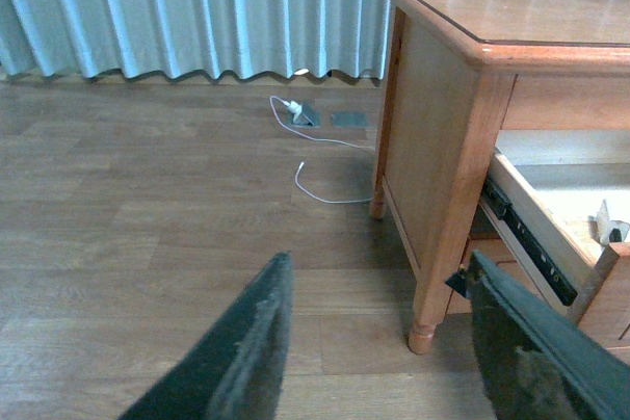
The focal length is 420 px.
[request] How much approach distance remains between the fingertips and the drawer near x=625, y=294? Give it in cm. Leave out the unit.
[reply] 15
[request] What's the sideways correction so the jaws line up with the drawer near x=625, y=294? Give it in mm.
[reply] right by 209
